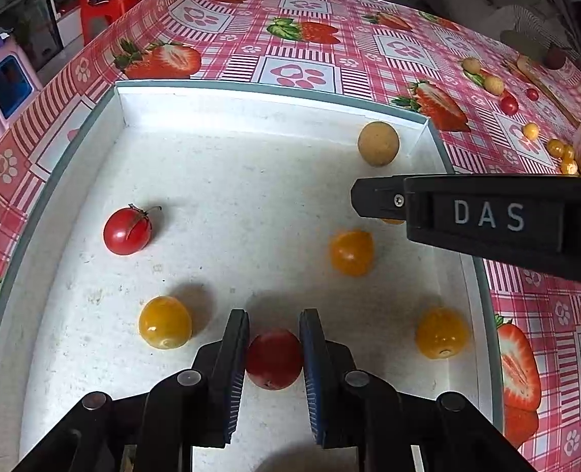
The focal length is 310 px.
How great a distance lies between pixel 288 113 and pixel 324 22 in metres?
0.262

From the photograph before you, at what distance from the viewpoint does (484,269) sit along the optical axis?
5.02 inches

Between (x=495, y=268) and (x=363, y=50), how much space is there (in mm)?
269

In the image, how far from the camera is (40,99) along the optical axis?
0.128 m

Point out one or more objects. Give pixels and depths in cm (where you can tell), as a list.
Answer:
- white tray [180, 104]: 17.7 cm
- stem [138, 210]
- red cherry tomato [274, 359]: 11.1 cm

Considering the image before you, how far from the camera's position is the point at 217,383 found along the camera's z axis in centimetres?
7.8

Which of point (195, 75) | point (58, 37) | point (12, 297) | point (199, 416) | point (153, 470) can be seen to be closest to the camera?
point (153, 470)

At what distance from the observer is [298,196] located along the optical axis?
17.2 centimetres

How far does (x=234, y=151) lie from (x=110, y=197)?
0.262 feet

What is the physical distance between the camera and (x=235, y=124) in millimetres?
187

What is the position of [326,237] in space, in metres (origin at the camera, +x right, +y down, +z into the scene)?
(0.018, 0.001, 0.160)

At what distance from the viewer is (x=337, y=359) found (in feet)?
0.298

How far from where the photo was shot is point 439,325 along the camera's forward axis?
0.124 m

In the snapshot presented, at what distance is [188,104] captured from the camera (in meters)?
0.177

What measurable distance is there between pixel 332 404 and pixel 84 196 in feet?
0.540

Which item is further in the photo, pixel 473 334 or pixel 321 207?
pixel 321 207

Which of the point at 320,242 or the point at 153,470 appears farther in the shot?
the point at 320,242

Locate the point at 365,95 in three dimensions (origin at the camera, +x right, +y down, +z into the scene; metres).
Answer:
(0.065, -0.121, 0.246)
